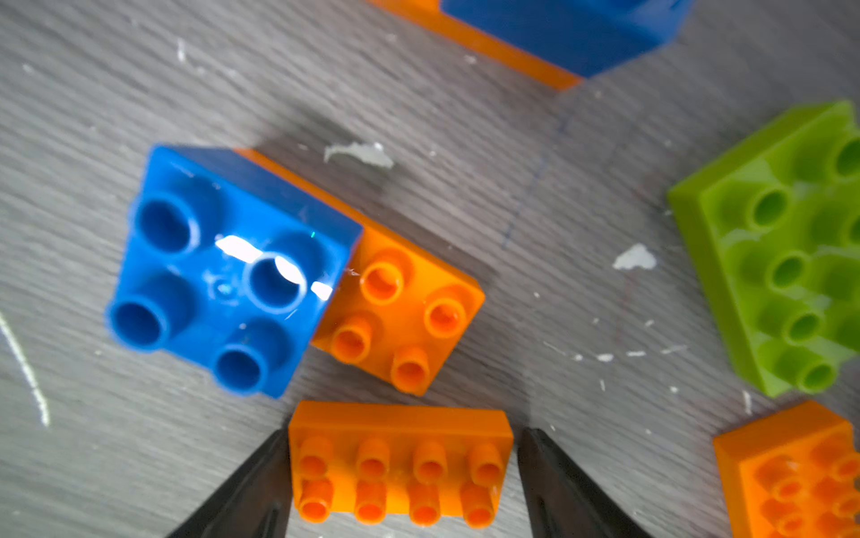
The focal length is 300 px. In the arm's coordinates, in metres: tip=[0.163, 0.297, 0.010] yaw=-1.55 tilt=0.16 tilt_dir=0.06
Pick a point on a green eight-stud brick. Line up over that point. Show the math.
Green eight-stud brick: at (766, 210)
Spot straight below the gripper: (419, 442)
Error right in the image ≈ 0.071 m
Error up in the image ≈ 0.070 m
Image right, in the arm's axes = (cos(yaw), sin(yaw)) = (cos(-1.55), sin(-1.55)) = (0.021, -1.000)
Image up, in the arm's axes = (-sin(yaw), cos(yaw)) = (1.000, 0.021)
Move = error right × image right + error up × image up = 0.071 × (0.021, -1.000) + 0.070 × (1.000, 0.021) = (0.071, -0.070) m
Target = tip + move = (0.163, 0.297) + (0.071, -0.070) = (0.234, 0.227) m
Distance to move = √(0.071² + (-0.070)²) = 0.100 m
Already lined up (within 0.02 m)? 0.100 ≥ 0.02, so no
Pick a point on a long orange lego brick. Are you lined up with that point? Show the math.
Long orange lego brick: at (377, 460)
Spot straight below the gripper: (419, 442)
Error right in the image ≈ -0.012 m
Error up in the image ≈ 0.004 m
Image right, in the arm's axes = (cos(yaw), sin(yaw)) = (cos(-1.55), sin(-1.55)) = (0.021, -1.000)
Image up, in the arm's axes = (-sin(yaw), cos(yaw)) = (1.000, 0.021)
Move = error right × image right + error up × image up = -0.012 × (0.021, -1.000) + 0.004 × (1.000, 0.021) = (0.004, 0.012) m
Target = tip + move = (0.163, 0.297) + (0.004, 0.012) = (0.167, 0.309) m
Distance to move = √(0.004² + 0.012²) = 0.013 m
Lined up (within 0.02 m)? 0.013 < 0.02, so yes
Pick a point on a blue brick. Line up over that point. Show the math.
Blue brick: at (240, 249)
Spot straight below the gripper: (419, 442)
Error right in the image ≈ -0.030 m
Error up in the image ≈ 0.065 m
Image right, in the arm's axes = (cos(yaw), sin(yaw)) = (cos(-1.55), sin(-1.55)) = (0.021, -1.000)
Image up, in the arm's axes = (-sin(yaw), cos(yaw)) = (1.000, 0.021)
Move = error right × image right + error up × image up = -0.030 × (0.021, -1.000) + 0.065 × (1.000, 0.021) = (0.064, 0.031) m
Target = tip + move = (0.163, 0.297) + (0.064, 0.031) = (0.227, 0.328) m
Distance to move = √(0.064² + 0.031²) = 0.071 m
Already lined up (within 0.02 m)? 0.071 ≥ 0.02, so no
